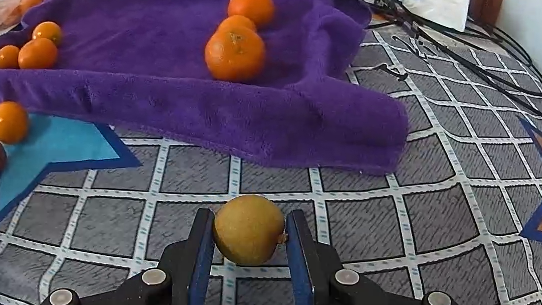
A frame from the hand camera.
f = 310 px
[request] If the orange seen at column 8, row 118 were turned to face the dull yellow fruit seen at column 248, row 227, would it be facing to the right or left in the photo?
[reply] Right
[request] Cropping in from just one edge, from which edge, top or bottom, would the orange seen at column 8, row 118 survive longer than the dull yellow fruit seen at column 248, row 227?
[reply] Bottom
[request] Copying the photo's arrangement of the dull yellow fruit seen at column 248, row 227 and the orange seen at column 8, row 118 onto a shelf, which side would the orange seen at column 8, row 118 occupy, right or left?
[reply] Left
[request] Would the dull yellow fruit seen at column 248, row 227 need a longer hook than the orange seen at column 8, row 118 to pull it in to the camera?
[reply] No
[request] Suppose a robot drags the purple towel seen at column 131, row 61 a little to the left. Relative to the image, is that away from the centre or toward the centre?
[reply] Away from the centre
